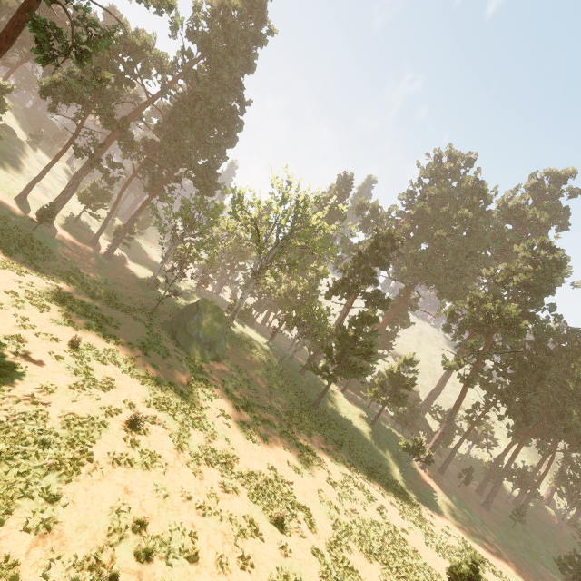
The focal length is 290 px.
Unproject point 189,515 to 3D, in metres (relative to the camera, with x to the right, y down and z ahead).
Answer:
(-4.15, 9.20, 11.90)

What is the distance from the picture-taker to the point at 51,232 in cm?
3409

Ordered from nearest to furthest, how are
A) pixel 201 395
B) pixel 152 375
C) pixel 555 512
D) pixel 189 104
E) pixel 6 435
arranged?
pixel 6 435 → pixel 152 375 → pixel 201 395 → pixel 189 104 → pixel 555 512

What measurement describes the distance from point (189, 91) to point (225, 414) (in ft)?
133

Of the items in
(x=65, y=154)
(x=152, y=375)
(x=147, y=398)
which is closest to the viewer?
(x=147, y=398)

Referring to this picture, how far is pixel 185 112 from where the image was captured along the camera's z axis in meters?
35.2

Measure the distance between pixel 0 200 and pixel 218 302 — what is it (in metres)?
32.9

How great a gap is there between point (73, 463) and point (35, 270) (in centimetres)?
2039

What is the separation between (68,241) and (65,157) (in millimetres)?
49115

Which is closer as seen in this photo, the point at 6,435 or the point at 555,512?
the point at 6,435

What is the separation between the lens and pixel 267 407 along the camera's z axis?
95.4 ft

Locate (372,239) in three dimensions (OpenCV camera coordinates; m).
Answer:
(11.14, -6.95, 39.38)

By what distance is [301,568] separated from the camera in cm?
1327

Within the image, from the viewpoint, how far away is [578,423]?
1526 inches

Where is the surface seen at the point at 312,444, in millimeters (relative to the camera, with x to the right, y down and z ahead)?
(2123, 14691, 27734)

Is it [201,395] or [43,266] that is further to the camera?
[43,266]

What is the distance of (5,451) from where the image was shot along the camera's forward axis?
9.21 m

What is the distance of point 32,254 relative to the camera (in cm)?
2641

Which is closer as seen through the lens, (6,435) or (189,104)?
(6,435)

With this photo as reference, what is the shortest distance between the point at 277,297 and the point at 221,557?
1662 inches

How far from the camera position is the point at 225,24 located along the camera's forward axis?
36531 mm

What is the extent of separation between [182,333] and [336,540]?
21796mm

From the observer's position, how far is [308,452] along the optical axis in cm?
2520
